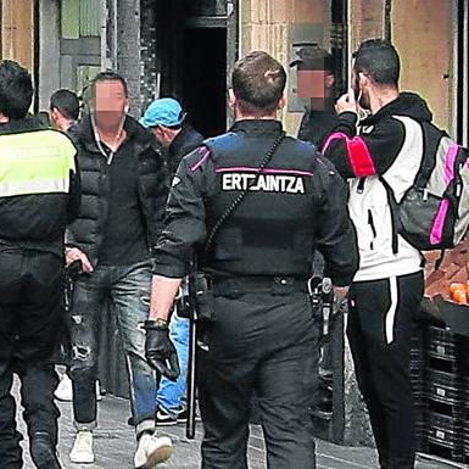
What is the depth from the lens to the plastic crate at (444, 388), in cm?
1937.5
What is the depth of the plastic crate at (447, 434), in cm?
1946.9
